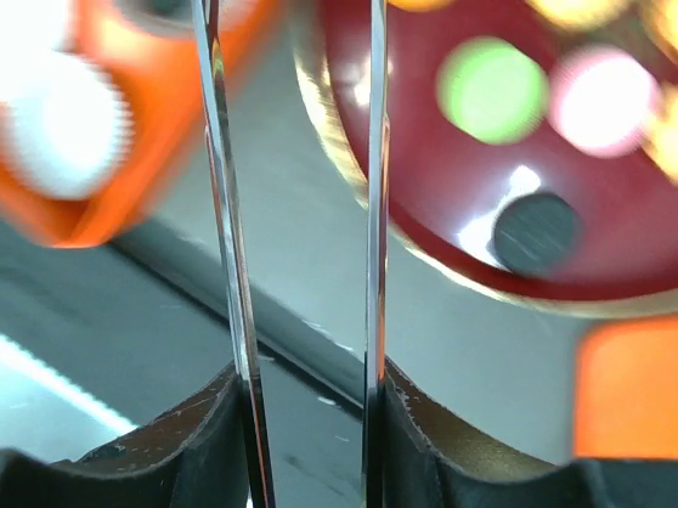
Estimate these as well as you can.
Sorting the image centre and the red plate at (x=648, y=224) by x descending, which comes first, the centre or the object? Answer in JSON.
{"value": "the object"}

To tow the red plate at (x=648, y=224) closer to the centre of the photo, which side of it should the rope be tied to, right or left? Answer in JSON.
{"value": "left"}

